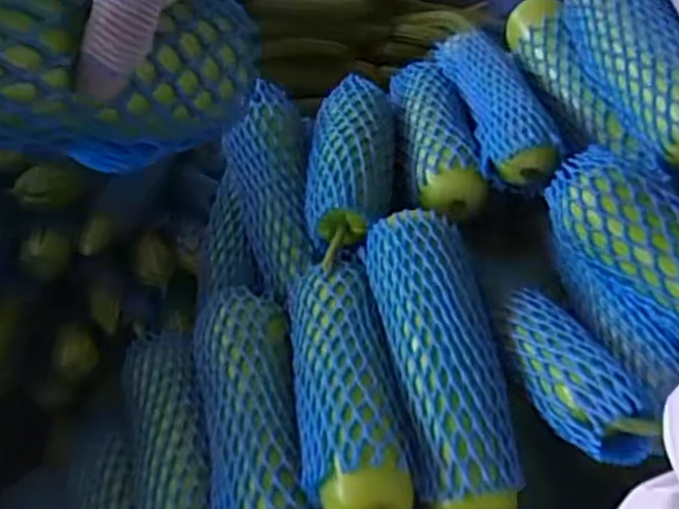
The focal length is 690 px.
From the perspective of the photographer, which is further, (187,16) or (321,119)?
(321,119)

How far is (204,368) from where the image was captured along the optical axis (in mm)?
550

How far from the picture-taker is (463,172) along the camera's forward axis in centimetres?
61.3

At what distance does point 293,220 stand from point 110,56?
1.217ft

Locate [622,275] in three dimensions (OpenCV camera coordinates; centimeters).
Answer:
(20.2, 1.5, 49.4)

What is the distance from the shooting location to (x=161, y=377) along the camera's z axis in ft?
1.887

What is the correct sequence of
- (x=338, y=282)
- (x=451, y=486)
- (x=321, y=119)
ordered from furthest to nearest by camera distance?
(x=321, y=119) > (x=338, y=282) > (x=451, y=486)

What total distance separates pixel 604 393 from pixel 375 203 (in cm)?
25.2

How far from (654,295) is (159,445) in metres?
0.378

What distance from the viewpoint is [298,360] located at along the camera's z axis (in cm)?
52.3

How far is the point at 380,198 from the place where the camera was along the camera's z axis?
1.975ft

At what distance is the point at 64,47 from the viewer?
27.1 centimetres

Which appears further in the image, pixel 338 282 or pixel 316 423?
pixel 338 282

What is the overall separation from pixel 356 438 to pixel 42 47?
0.292 m

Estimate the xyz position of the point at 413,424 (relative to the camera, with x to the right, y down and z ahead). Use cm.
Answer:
(5.0, 11.6, 46.9)

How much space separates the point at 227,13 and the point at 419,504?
0.316m

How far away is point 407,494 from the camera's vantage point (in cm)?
42.2

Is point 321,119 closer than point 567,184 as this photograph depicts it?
No

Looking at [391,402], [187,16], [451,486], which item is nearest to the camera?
[187,16]

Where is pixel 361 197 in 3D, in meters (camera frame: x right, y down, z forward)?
(0.019, -0.050, 0.594)

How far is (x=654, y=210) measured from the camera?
48.3cm

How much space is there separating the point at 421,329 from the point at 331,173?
0.184 m

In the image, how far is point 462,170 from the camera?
61.2cm
